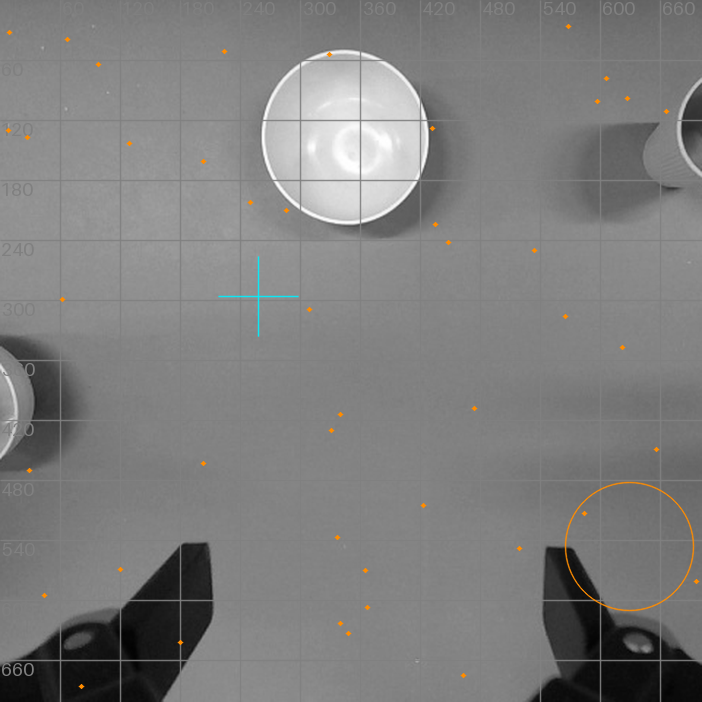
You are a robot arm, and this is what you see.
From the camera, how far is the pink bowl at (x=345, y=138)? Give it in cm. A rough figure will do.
49 cm
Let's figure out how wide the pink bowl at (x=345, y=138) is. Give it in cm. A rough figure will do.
14 cm
